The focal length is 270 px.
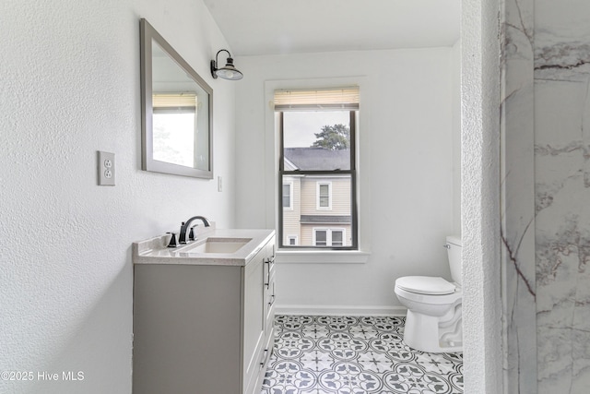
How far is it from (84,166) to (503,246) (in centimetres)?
113

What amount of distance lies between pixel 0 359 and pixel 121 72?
940mm

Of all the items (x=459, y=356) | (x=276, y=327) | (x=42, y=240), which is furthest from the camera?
(x=276, y=327)

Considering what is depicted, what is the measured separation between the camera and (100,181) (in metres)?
0.91

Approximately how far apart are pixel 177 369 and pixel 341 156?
209 centimetres

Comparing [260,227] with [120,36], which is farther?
[260,227]

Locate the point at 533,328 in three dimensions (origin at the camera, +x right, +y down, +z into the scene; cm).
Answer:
(45, 25, 51)

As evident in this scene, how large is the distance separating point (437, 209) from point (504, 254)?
6.98 feet

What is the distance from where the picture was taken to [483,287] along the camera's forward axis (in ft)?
1.82

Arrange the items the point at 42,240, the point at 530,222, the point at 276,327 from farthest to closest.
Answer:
the point at 276,327 → the point at 42,240 → the point at 530,222

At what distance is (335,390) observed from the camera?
5.00 ft

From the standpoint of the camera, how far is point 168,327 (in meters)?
1.05

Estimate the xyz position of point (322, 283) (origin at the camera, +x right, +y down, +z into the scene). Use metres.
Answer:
(0.25, 0.81, 2.52)

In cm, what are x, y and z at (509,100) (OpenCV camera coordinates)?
(40, -18, 51)

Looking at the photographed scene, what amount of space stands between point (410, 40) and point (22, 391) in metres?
2.99

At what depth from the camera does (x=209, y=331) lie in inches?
40.8

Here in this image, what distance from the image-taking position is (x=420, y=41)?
2348 millimetres

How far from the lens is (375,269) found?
2.49m

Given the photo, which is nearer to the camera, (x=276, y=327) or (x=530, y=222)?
(x=530, y=222)

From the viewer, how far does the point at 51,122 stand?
74cm

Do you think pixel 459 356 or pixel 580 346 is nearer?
pixel 580 346

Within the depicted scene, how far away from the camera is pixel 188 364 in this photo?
1038 mm

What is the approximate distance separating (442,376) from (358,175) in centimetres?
159
